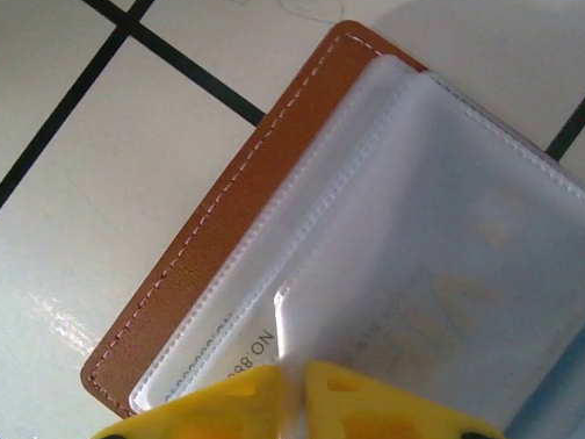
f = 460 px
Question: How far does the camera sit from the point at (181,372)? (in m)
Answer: 0.099 metres

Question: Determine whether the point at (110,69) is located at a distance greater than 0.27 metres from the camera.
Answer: no

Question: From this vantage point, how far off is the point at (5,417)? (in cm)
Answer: 10.7 centimetres

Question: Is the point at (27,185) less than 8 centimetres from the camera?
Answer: no

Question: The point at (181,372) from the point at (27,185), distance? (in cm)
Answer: 5.9 centimetres

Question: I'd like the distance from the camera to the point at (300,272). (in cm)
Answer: 9.6 centimetres

